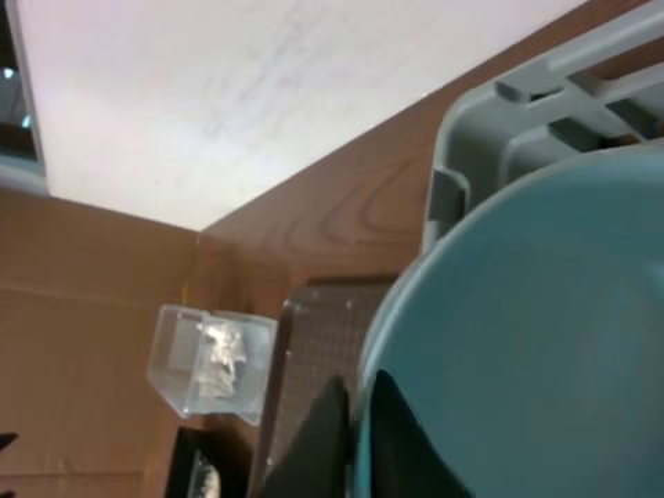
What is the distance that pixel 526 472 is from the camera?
130 mm

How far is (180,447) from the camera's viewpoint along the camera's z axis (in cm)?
78.6

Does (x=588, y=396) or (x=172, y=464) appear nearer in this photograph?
(x=588, y=396)

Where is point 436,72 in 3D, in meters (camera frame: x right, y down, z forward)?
(0.096, -0.161, 0.404)

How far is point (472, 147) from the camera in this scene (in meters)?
0.25

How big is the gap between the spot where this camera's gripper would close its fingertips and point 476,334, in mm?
46

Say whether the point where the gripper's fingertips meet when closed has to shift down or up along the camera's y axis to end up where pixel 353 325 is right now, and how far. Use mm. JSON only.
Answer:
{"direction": "down", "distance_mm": 43}

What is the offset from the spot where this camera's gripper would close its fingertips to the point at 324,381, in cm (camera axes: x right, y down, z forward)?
(-1.1, 10.7, 38.8)

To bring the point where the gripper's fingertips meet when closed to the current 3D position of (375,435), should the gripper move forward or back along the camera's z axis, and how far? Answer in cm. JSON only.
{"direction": "back", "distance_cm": 2.6}

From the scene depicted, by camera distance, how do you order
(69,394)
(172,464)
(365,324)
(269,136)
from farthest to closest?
1. (69,394)
2. (172,464)
3. (269,136)
4. (365,324)

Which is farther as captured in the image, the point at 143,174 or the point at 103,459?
the point at 103,459

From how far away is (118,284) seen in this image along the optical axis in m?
1.11

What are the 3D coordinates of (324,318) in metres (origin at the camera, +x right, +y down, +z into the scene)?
(-0.008, 0.079, 0.510)

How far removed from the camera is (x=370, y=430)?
73 mm

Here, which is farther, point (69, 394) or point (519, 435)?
point (69, 394)

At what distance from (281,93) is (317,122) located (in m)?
0.06

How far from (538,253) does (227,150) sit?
1.930 feet

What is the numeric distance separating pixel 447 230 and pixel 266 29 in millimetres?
260

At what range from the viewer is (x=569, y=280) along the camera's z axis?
0.12 metres

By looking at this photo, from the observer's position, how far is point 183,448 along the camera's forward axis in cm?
78.6

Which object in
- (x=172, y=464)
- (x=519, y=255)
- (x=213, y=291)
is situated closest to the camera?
(x=519, y=255)

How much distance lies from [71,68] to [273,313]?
1.265 ft

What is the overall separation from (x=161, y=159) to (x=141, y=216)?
1.499 ft

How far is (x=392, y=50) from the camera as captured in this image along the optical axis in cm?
38.4

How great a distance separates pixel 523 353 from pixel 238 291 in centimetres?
72.5

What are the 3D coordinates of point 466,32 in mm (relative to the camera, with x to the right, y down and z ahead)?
(107, -171, 347)

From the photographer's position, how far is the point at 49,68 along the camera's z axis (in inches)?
20.06
